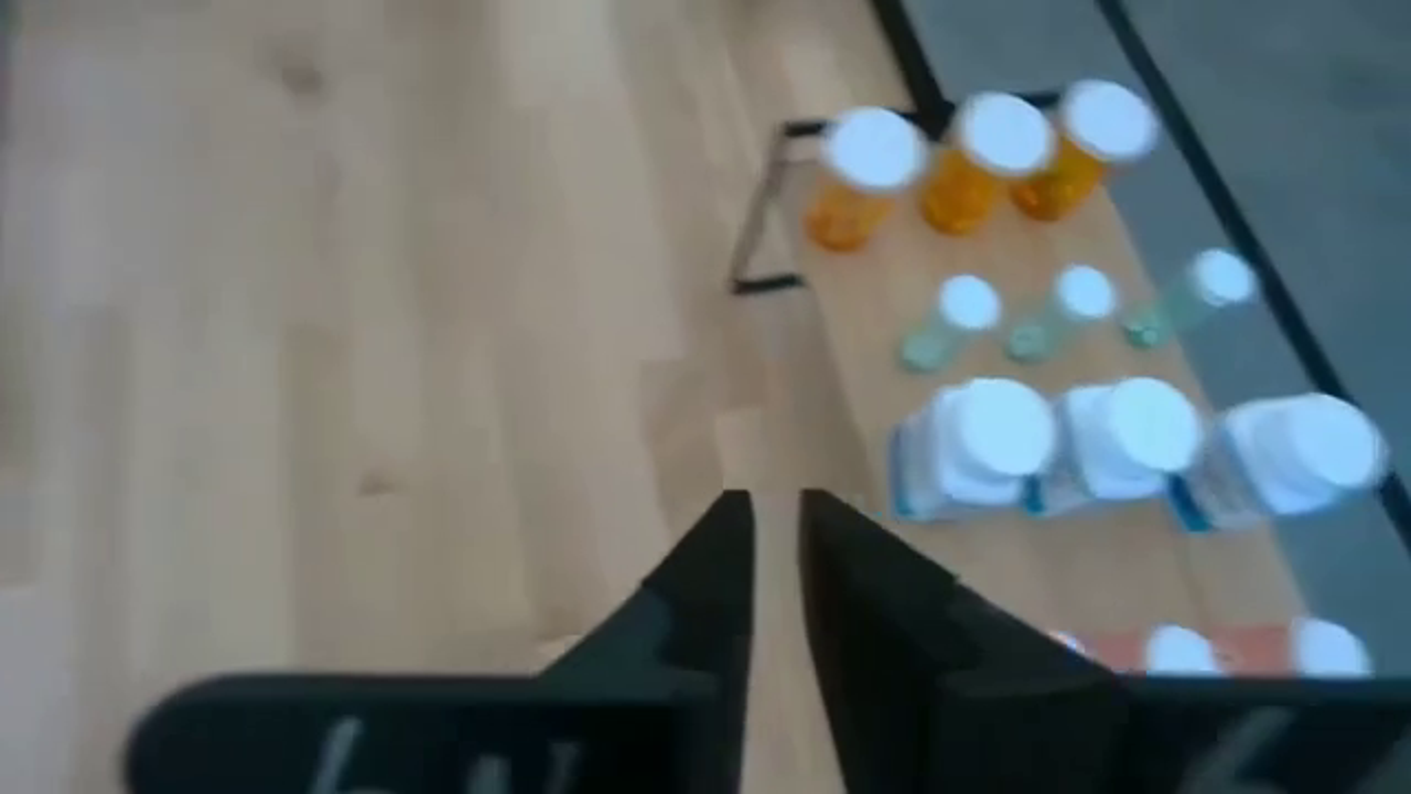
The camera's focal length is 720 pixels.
Poking the white-capped white bottle near (1295, 451) so it moves away from the image's vertical centre line: left or right side? Answer: Left.
When the white-capped white bottle near (1295, 451) is spotted after the white cap near (1002, 124) during a straight side-to-side glance across the photo, toward which side, left or right, is the glance moving? Answer: Right.
